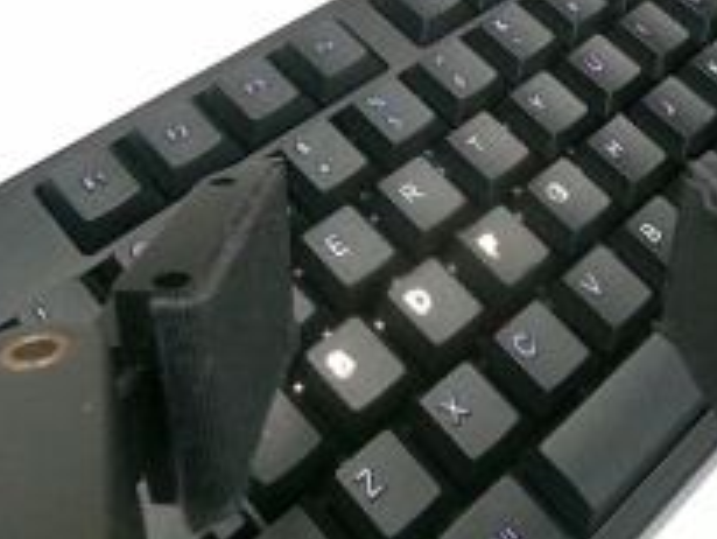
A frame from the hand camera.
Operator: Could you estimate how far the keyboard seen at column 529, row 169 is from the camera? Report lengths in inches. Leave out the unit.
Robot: 6.2
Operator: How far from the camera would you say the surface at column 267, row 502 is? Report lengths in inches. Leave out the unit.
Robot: 4.9
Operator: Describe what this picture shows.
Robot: A dark keyboard with pale lettering lies on a white surface, with the dark padded fingers of a gripper reaching in from the left and right edges.
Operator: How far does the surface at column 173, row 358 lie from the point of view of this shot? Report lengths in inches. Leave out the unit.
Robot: 3.1
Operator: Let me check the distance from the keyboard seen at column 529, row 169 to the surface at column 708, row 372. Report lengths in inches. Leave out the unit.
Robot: 2.8
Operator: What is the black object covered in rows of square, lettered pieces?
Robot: A computer keyboard
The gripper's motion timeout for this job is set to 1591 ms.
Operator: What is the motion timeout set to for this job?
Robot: The motion timeout is set to 1591 ms.
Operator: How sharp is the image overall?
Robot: The image is somewhat soft and blurry, with low resolution.
